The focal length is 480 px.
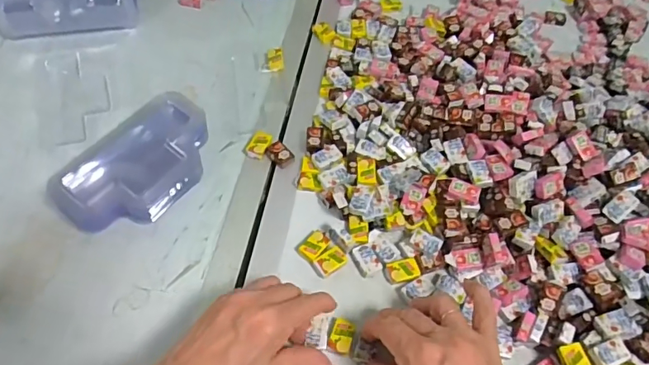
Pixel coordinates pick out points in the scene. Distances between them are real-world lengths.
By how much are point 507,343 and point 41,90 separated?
50.0 centimetres

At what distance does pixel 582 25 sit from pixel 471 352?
50.2cm

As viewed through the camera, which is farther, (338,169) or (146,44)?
(146,44)

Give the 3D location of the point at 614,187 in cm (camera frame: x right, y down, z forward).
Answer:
(25.7, 0.5, 42.7)

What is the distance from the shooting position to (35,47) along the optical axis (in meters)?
0.531

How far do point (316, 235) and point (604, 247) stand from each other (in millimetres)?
244

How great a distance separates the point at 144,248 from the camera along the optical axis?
40.7cm

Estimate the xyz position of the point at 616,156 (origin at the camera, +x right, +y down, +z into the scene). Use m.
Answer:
(0.266, -0.024, 0.440)

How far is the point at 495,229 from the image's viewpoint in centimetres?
40.6

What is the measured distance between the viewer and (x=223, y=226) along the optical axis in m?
0.425

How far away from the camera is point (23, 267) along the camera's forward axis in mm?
389

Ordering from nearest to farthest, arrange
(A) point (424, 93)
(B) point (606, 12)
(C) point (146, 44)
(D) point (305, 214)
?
(D) point (305, 214) → (A) point (424, 93) → (C) point (146, 44) → (B) point (606, 12)

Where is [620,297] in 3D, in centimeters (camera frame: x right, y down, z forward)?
(23.2, 9.0, 37.9)

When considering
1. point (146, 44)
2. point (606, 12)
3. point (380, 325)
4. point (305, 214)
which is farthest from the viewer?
point (606, 12)

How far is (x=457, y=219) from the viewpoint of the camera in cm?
41.2

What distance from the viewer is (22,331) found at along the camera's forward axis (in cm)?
36.5

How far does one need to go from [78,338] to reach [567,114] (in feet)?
1.553

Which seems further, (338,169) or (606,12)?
(606,12)

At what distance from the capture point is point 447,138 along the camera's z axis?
1.524 feet

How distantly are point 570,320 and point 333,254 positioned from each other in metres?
0.193

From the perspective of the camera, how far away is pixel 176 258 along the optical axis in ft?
1.322

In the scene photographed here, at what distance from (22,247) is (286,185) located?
0.741 ft

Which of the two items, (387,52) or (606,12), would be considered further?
(606,12)
